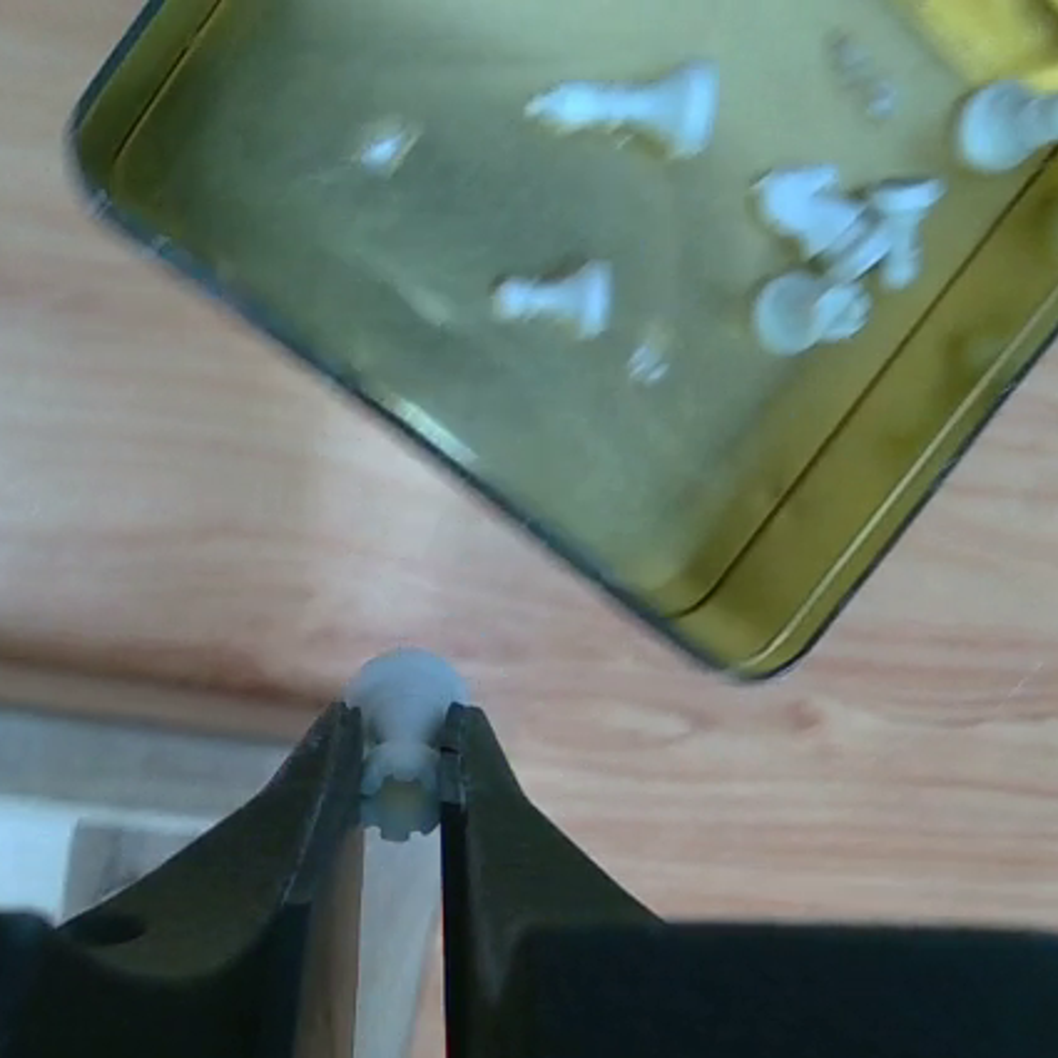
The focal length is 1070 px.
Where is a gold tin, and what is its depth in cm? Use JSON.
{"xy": [309, 148], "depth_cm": 22.8}
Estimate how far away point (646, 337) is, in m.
0.25
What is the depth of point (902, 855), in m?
0.30
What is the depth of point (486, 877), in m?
0.09
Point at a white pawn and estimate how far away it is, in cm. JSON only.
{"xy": [668, 110], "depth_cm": 23.6}
